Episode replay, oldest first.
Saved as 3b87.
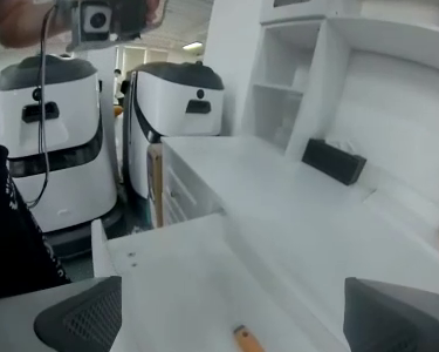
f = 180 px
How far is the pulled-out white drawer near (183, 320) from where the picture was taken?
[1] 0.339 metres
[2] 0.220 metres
2
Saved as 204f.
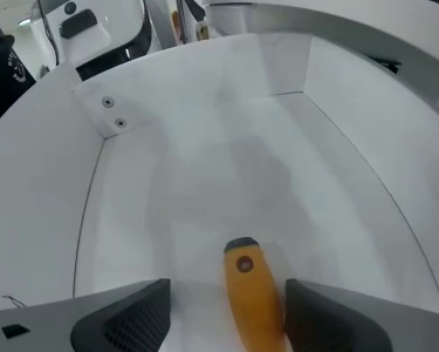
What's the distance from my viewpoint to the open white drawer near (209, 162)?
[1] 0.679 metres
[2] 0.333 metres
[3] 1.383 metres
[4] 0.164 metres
4
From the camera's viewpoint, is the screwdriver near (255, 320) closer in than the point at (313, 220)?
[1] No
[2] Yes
2
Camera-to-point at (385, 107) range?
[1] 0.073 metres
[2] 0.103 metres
2
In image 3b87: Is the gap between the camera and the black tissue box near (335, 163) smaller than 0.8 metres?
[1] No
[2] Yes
2
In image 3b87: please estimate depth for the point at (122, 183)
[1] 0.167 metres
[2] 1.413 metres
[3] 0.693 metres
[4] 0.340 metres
2
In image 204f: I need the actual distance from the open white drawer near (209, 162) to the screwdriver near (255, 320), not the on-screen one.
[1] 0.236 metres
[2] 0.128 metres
2
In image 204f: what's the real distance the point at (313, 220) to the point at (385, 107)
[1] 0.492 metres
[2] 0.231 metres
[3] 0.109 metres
3
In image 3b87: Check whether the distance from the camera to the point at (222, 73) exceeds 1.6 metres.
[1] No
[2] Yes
1
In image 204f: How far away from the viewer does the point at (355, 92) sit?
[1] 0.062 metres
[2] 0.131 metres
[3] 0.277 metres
2
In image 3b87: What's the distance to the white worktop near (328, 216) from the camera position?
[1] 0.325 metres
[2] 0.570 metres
1
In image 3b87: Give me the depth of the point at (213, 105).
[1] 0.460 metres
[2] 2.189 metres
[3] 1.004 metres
3
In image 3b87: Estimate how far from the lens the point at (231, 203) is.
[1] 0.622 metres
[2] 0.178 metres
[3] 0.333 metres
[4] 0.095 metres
3
